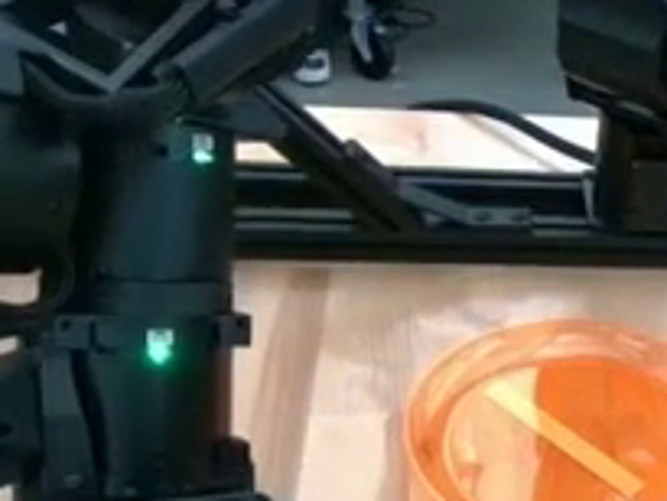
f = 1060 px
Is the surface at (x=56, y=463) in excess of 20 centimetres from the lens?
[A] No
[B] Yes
B
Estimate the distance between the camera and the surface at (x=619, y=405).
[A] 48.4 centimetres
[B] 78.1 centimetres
A
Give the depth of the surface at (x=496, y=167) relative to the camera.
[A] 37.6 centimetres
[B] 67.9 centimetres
B
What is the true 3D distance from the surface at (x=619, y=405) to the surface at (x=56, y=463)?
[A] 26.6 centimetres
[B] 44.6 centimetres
A
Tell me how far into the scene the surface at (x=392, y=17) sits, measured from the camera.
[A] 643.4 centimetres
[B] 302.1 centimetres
B
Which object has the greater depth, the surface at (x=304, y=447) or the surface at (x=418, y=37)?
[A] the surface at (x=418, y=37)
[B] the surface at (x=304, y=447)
A
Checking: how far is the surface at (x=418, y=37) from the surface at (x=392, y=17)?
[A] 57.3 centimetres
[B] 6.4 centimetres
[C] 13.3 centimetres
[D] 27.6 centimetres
C
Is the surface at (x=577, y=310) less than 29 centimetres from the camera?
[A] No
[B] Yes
A
